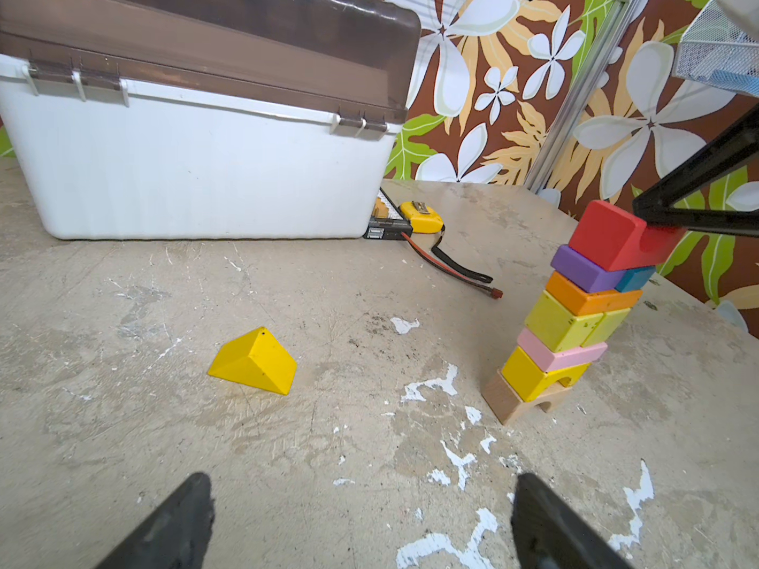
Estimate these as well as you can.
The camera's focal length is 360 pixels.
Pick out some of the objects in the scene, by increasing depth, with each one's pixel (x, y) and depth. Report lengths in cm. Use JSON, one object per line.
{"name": "purple block", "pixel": [581, 271], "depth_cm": 21.9}
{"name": "orange block", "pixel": [579, 302], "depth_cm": 22.3}
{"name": "blue block", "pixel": [634, 279], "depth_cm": 22.5}
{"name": "yellow rectangular block", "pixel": [559, 329], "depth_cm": 23.6}
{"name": "yellow triangular block", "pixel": [255, 359], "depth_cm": 24.0}
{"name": "pink block", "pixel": [547, 361], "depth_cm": 24.5}
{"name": "yellow rectangular block", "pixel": [612, 320], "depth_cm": 24.7}
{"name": "yellow rectangular block", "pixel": [527, 379], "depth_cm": 26.1}
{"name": "yellow tape measure", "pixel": [423, 219], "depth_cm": 49.0}

